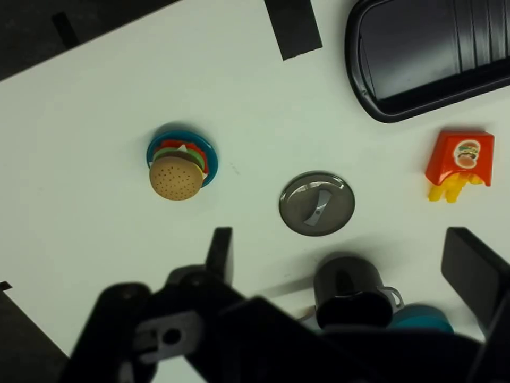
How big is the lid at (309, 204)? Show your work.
Physical span ≈ 11.2 cm
Edges: (279, 204), (354, 204)
Span in the image = 354 − 279 = 75 px
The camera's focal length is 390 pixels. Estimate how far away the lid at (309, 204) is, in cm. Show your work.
Distance = focal length × physical span ÷ span in the image = 390 × 11.2 ÷ 75 = 58.2 cm
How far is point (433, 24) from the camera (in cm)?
44.9
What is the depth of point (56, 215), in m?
0.614
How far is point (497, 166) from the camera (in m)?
0.550
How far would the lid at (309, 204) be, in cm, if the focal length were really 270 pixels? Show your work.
Distance = focal length × physical span ÷ span in the image = 270 × 11.2 ÷ 75 = 40.3 cm
